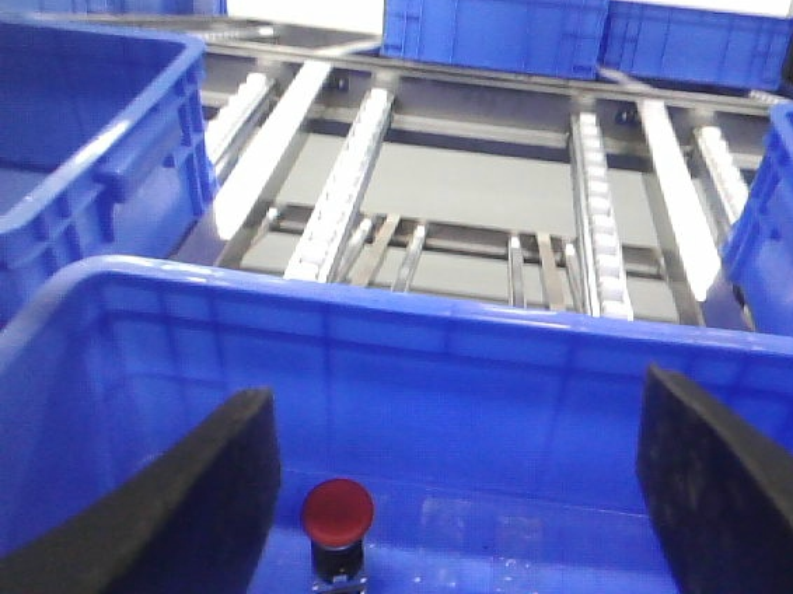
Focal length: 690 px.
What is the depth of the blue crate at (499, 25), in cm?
132.6
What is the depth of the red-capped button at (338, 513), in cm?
36.4
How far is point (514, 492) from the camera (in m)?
0.458
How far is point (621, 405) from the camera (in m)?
0.401
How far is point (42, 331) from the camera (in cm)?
35.0
